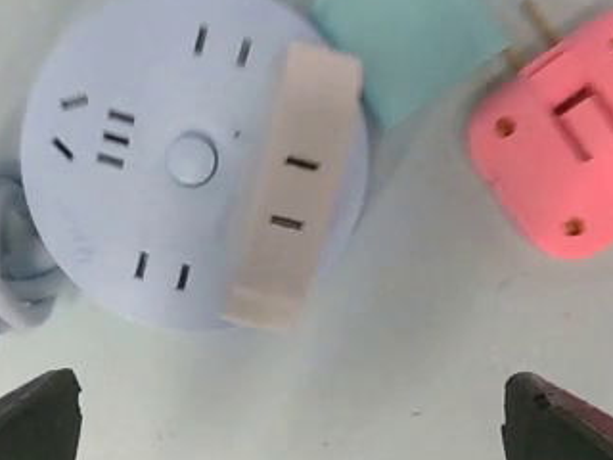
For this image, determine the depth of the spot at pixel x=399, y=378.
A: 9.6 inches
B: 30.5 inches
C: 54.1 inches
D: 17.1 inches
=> A
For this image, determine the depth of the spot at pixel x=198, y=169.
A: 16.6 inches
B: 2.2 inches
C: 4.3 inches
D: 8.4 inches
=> D
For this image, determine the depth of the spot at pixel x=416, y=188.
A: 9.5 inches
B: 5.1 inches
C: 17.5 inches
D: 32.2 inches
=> A
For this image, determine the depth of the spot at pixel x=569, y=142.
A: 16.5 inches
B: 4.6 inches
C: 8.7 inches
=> C
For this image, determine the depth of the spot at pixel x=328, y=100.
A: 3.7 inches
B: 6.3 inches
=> B
